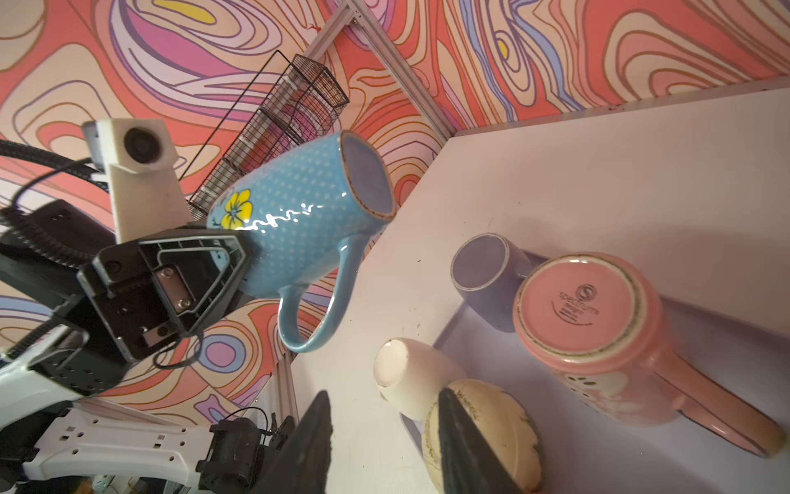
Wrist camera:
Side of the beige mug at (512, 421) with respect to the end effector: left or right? right
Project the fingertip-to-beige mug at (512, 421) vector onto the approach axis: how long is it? 76mm
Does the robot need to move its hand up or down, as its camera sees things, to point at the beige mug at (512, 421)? down
